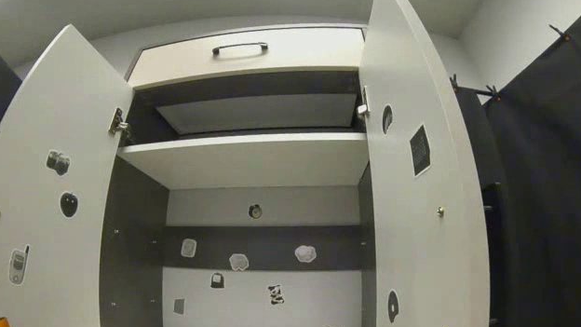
Please determine whether the point at (363, 2) is closer to the camera than the point at (177, 248).
[1] Yes [2] No
[2]
Camera-to-point at (335, 88) range?
[1] 613 mm [2] 355 mm
[1]
camera to the point at (317, 130) distance pls
[1] 1603 mm [2] 392 mm [3] 194 mm [4] 793 mm
[4]
does the camera sit more than 900 mm from the point at (304, 11)
[1] No [2] Yes
[2]
Quick one: depth of the point at (345, 169)?
[1] 634 mm [2] 1365 mm
[1]
Please report the distance between the lens and the point at (96, 35).
[1] 2092 mm [2] 586 mm [3] 1108 mm
[1]
